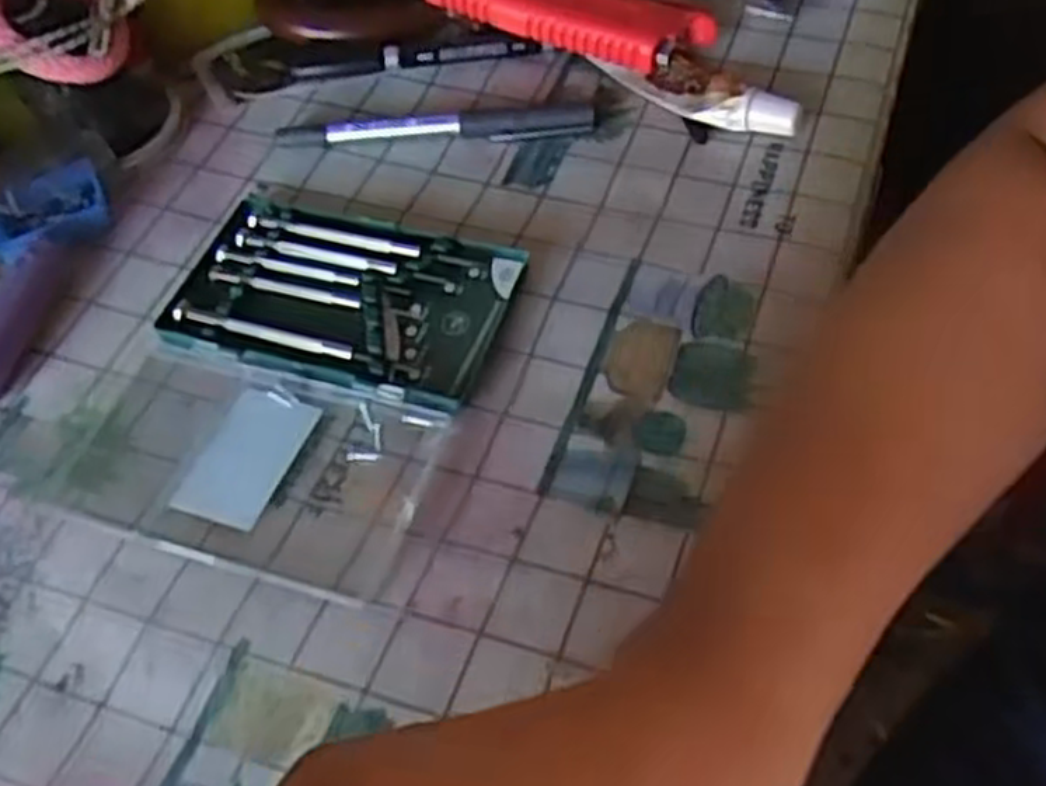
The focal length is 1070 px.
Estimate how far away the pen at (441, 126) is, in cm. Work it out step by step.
Opposite edges: (279, 138), (601, 118)
Physical size across the view ~ 13.8 cm
Apparent size = sqrt((601 - 279)**2 + (138 - 118)**2) = 323 px
Distance from the camera = focal length * physical size / apparent size = 1070 * 13.8 / 323 = 45.7 cm
